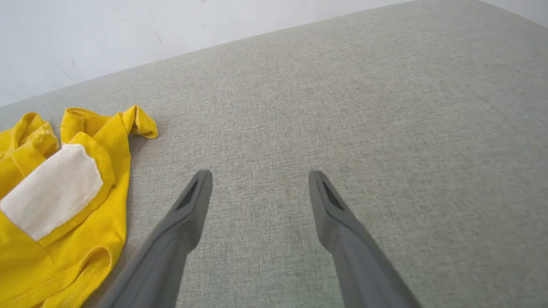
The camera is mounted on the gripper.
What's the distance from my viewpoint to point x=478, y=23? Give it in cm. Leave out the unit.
27.9

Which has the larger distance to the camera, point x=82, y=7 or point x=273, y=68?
point x=82, y=7

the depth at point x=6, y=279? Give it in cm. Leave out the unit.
13.7

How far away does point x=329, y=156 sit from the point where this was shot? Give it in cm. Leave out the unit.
17.2

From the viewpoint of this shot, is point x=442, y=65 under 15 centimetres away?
no

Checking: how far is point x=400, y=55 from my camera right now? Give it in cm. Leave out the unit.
24.5

